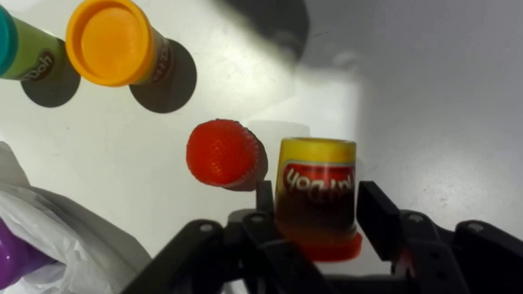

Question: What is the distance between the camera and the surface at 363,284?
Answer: 3.7 in

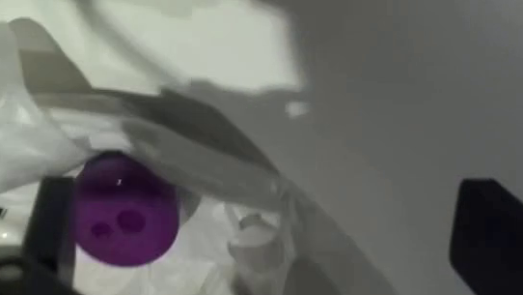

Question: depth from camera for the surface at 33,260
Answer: 4.6 in

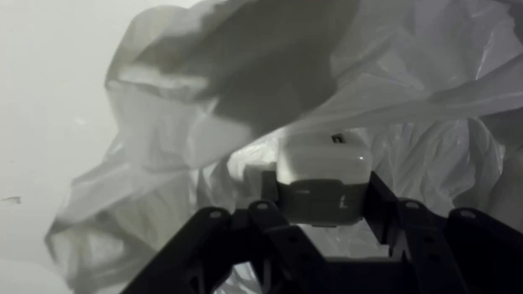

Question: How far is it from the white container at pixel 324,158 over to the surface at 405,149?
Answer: 2.2 in

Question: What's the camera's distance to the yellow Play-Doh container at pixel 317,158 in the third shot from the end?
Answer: 5.8 in

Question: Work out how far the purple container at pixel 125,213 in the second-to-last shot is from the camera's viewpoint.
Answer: 10.6 in

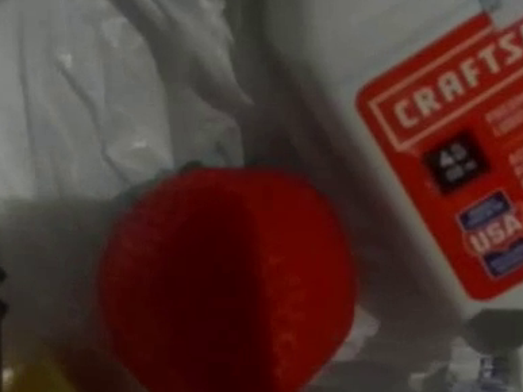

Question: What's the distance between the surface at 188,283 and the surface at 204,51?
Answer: 1.7 in

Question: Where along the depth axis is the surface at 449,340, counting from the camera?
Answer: 7.9 in

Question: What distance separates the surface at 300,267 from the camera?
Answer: 6.5 in

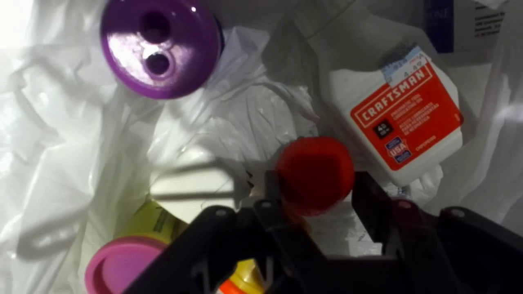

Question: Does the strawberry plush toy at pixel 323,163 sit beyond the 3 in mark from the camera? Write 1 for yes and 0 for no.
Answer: 1

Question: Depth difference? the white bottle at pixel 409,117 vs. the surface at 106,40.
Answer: 1.6 in

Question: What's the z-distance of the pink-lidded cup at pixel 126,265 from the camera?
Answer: 6.0 in

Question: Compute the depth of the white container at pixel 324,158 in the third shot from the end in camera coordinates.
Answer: 5.6 in

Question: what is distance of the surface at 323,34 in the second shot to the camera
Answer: 11.6 in

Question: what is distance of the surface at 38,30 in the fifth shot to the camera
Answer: 4.5 in

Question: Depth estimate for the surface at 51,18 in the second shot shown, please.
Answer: 11.4 in

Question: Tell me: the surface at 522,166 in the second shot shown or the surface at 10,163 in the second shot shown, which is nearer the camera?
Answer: The surface at 10,163 in the second shot shown

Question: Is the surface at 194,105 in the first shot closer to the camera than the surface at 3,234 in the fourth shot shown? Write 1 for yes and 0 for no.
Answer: 0

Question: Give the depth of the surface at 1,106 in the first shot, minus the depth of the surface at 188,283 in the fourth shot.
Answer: 3.9 in

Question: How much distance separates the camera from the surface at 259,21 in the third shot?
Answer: 5.9 in

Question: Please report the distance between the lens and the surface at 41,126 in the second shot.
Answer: 9.8 in

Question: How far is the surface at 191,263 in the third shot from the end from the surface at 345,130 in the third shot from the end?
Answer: 4.1 in

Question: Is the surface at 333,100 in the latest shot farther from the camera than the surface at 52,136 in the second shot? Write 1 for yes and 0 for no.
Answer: 0

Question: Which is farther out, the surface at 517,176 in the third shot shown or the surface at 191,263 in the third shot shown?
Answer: The surface at 517,176 in the third shot shown

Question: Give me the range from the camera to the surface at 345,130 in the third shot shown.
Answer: 6.3 in

